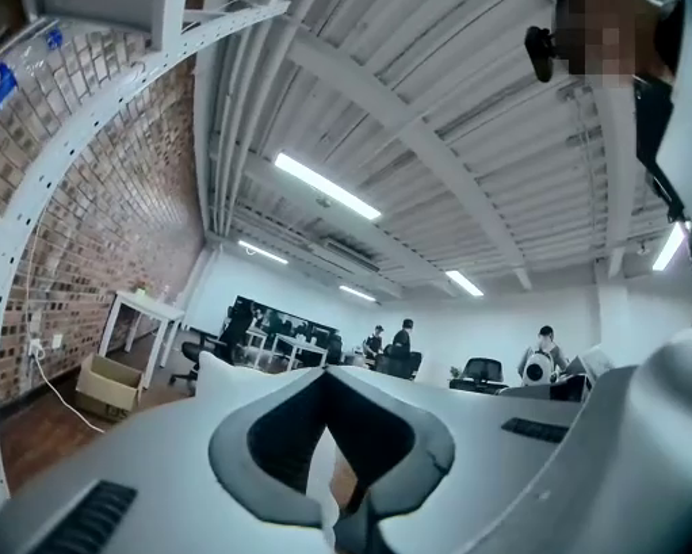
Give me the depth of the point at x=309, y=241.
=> I'd say 4.085 m.
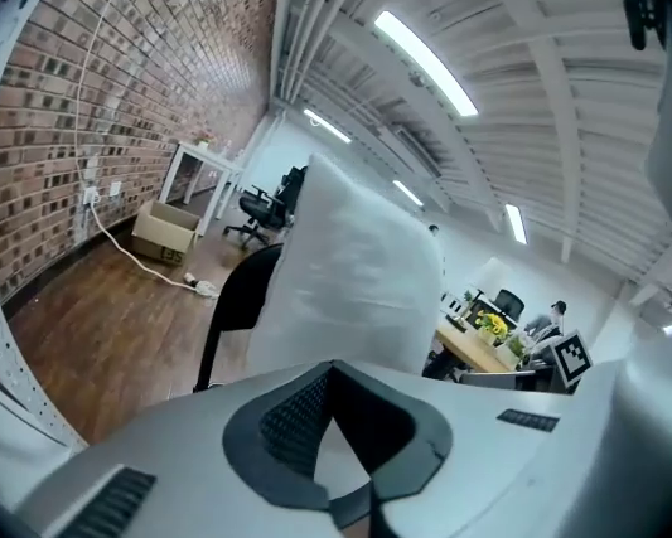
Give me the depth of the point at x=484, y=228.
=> I'd say 4.168 m.
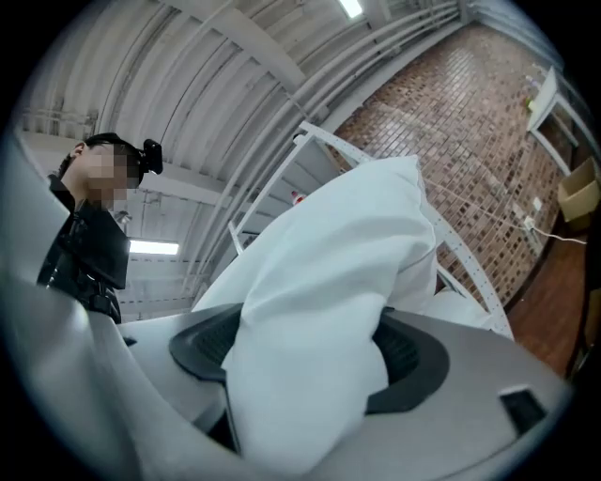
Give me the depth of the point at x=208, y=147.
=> I'd say 1.375 m.
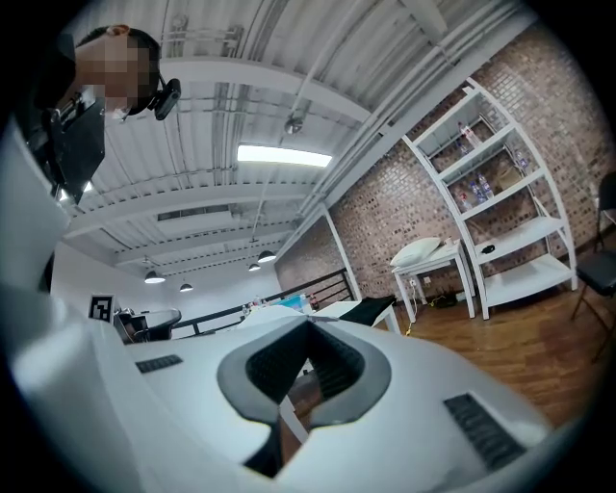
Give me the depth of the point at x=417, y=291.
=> I'd say 1.993 m.
